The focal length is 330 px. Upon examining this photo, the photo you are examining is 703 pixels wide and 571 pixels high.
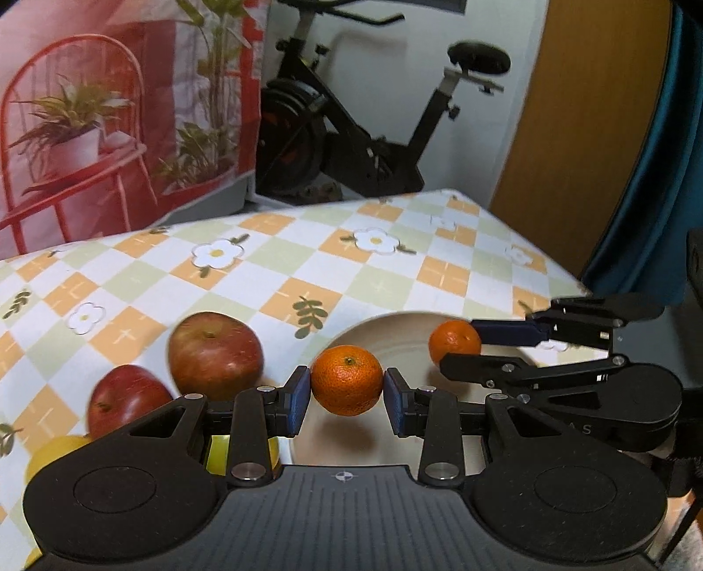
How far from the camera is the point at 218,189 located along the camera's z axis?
1078mm

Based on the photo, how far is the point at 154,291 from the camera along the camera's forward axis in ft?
0.909

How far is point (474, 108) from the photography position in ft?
3.526

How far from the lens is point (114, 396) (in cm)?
13.7

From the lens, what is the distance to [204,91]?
0.801 meters

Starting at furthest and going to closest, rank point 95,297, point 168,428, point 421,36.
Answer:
point 421,36 > point 95,297 > point 168,428

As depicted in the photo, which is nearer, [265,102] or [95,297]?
[95,297]

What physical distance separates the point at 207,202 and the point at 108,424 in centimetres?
107.4

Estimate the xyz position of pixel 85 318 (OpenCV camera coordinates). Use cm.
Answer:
(-24.4, 2.0, 23.7)

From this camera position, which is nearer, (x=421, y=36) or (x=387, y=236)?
(x=387, y=236)

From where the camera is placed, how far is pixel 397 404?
0.114 metres

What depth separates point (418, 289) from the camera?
325 millimetres

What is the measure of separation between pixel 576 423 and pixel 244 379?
0.174 metres

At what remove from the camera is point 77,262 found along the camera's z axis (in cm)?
29.0

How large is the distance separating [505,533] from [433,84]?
1405mm

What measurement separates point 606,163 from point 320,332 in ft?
2.488

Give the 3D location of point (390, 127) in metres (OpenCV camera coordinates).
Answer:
(0.191, -0.717, 1.260)

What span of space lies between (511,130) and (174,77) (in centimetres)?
120.0

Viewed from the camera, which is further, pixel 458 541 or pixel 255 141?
pixel 255 141

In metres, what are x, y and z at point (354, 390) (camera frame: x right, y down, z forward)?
(0.004, 0.043, 0.146)

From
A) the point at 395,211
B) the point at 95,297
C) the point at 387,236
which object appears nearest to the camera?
the point at 95,297

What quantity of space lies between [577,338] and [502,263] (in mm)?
230

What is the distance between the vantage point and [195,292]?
11.24 inches
